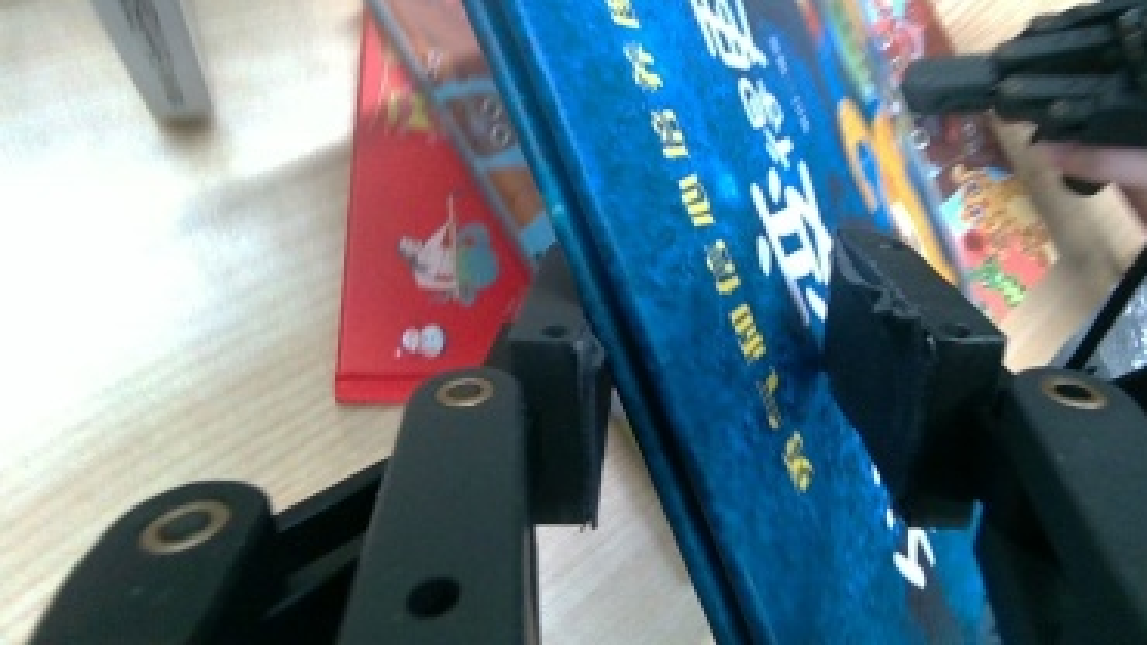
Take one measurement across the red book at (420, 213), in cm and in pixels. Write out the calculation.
Actual size ≈ 4.8 cm
Edges: (348, 208), (496, 220)
Size in pixels = √((496 − 348)² + (220 − 208)²) = 148 px
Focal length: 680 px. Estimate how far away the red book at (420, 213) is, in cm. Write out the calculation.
Distance = focal length × actual size / size in pixels = 680 × 4.8 / 148 = 22.1 cm
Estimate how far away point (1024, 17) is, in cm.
43.5
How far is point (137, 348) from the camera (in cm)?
19.4
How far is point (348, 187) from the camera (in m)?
0.228
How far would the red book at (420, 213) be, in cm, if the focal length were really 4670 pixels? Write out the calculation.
Distance = focal length × actual size / size in pixels = 4670 × 4.8 / 148 = 151.5 cm
